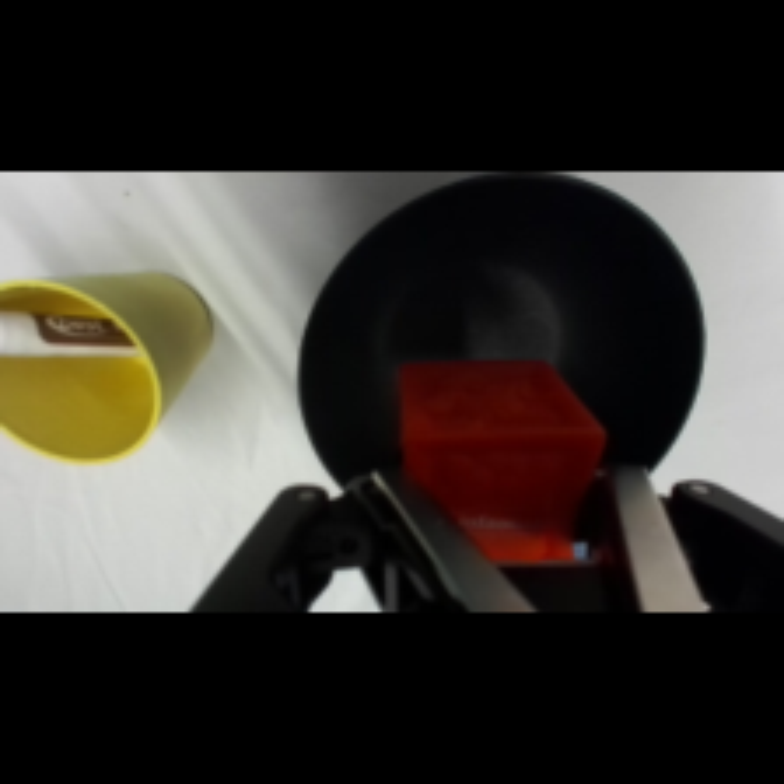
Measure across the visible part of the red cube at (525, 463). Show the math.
True span ~ 5.1 cm
Edges: (404, 463), (596, 463)
Span in the image = 596 - 404 = 192 px
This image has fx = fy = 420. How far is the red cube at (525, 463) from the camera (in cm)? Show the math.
Distance = focal length * true span / span in the image = 420 * 5.1 / 192 = 11.2 cm
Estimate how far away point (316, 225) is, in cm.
22.1
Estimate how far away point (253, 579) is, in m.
0.081
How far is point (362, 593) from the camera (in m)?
0.324
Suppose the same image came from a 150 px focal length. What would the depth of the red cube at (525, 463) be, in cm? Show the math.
Distance = focal length * true span / span in the image = 150 * 5.1 / 192 = 4.0 cm
